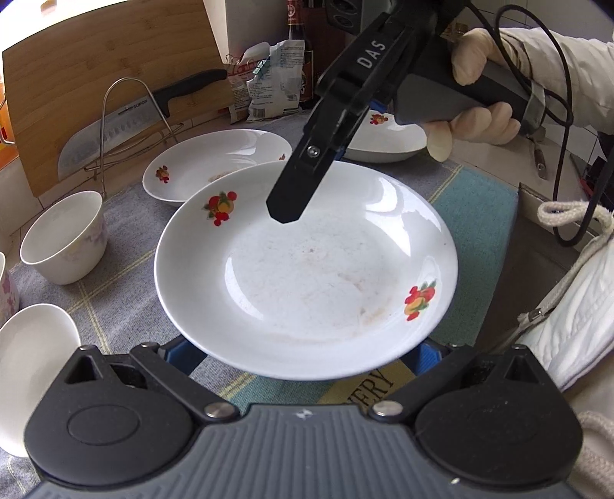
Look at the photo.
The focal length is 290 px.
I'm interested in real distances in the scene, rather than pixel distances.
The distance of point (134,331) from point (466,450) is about 21.6 cm.
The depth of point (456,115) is 14.3 cm.
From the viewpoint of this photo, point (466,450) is 4.0 cm away.
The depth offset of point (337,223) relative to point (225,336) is 7.0 cm.
